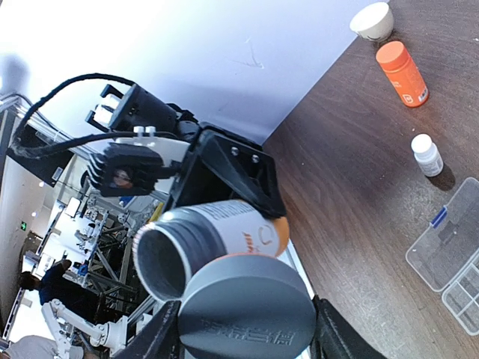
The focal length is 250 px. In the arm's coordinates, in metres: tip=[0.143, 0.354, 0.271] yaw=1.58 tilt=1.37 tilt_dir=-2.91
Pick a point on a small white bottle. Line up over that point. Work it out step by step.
Small white bottle: pixel (424, 149)
Spot straight below the gripper: (247, 313)
Gap right in the image ≈ 0.118 m
Gap up in the image ≈ 0.182 m
Image right, in the arm's axes = (cos(yaw), sin(yaw)) = (cos(1.58), sin(1.58)) = (-0.009, 1.000)
Image up, in the arm's axes = (-sin(yaw), cos(yaw)) = (-1.000, -0.009)
Move = gap right · image right + gap up · image up = 0.118 · (-0.009, 1.000) + 0.182 · (-1.000, -0.009) = (-0.183, 0.116) m
New position = tip + move = (0.143, 0.354) + (-0.183, 0.116) = (-0.040, 0.470) m
Distance to move = √((-0.183)² + 0.116²) = 0.217 m
Lined up before the move (within 0.02 m)? 0.217 ≥ 0.02, so no
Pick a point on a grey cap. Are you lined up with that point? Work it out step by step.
Grey cap: pixel (247, 308)
Spot straight below the gripper: (247, 313)
Gap right in the image ≈ 0.015 m
Gap up in the image ≈ -0.005 m
Image right, in the arm's axes = (cos(yaw), sin(yaw)) = (cos(1.58), sin(1.58)) = (-0.009, 1.000)
Image up, in the arm's axes = (-sin(yaw), cos(yaw)) = (-1.000, -0.009)
Move = gap right · image right + gap up · image up = 0.015 · (-0.009, 1.000) + (-0.005) · (-1.000, -0.009) = (0.005, 0.015) m
New position = tip + move = (0.143, 0.354) + (0.005, 0.015) = (0.148, 0.369) m
Distance to move = √(0.005² + 0.015²) = 0.016 m
Lined up (within 0.02 m)? 0.016 < 0.02, so yes
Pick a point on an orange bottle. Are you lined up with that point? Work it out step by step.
Orange bottle: pixel (393, 56)
Spot straight below the gripper: (247, 313)
Gap right in the image ≈ 0.177 m
Gap up in the image ≈ 0.310 m
Image right, in the arm's axes = (cos(yaw), sin(yaw)) = (cos(1.58), sin(1.58)) = (-0.009, 1.000)
Image up, in the arm's axes = (-sin(yaw), cos(yaw)) = (-1.000, -0.009)
Move = gap right · image right + gap up · image up = 0.177 · (-0.009, 1.000) + 0.310 · (-1.000, -0.009) = (-0.312, 0.174) m
New position = tip + move = (0.143, 0.354) + (-0.312, 0.174) = (-0.169, 0.528) m
Distance to move = √((-0.312)² + 0.174²) = 0.357 m
Lined up (within 0.02 m)? 0.357 ≥ 0.02, so no
